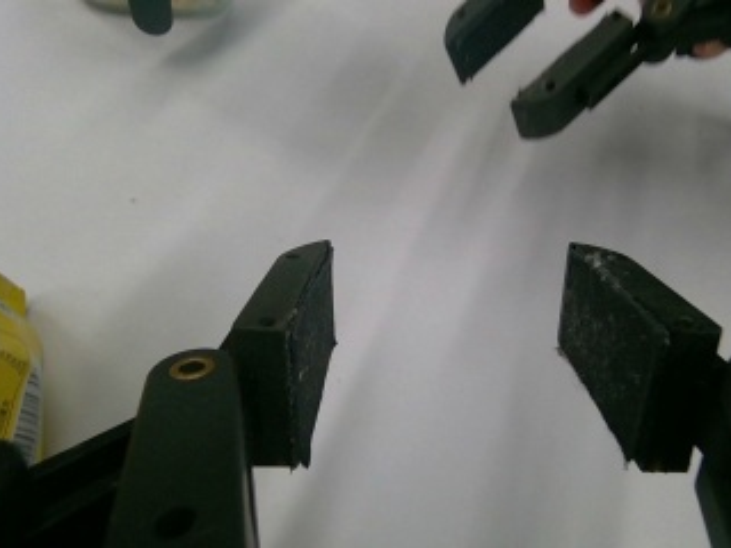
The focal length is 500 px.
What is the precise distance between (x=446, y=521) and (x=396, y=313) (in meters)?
0.07

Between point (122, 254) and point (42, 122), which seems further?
point (42, 122)

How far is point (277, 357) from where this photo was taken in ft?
0.24

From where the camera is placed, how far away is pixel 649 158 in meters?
0.27

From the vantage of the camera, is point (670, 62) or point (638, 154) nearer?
point (638, 154)

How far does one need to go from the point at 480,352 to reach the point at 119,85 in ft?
0.62

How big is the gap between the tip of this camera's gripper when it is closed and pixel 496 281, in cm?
10.5

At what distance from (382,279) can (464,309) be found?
0.04 metres

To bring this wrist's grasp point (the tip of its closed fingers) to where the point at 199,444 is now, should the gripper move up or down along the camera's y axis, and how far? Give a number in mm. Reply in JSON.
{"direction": "down", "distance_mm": 18}

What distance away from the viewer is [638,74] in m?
0.30

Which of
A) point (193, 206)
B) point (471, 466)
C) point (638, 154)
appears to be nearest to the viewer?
point (471, 466)

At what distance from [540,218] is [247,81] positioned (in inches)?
5.98

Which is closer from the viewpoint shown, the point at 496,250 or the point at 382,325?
the point at 382,325

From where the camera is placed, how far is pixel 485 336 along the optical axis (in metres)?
0.19

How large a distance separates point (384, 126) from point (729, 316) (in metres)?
0.19

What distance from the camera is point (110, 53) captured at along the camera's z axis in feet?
0.74

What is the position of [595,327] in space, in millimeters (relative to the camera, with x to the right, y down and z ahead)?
(43, 10, 89)

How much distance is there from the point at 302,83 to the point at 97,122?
9.1cm

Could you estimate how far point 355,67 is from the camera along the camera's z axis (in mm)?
255

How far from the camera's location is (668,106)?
0.965 ft

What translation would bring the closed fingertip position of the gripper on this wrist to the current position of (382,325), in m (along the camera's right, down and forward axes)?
(-0.011, 0.018, 0.078)

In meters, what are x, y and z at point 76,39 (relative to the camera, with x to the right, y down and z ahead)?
(-0.127, -0.103, 0.227)

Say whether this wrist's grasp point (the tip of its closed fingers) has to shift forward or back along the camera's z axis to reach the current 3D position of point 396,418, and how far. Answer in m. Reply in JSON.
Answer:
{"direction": "forward", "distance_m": 0.061}

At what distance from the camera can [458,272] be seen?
0.21 metres

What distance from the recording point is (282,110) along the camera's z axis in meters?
0.23

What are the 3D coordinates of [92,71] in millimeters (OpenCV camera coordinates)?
(-116, -87, 220)

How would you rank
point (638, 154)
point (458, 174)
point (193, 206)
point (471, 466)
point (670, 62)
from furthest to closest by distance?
point (670, 62)
point (638, 154)
point (458, 174)
point (193, 206)
point (471, 466)
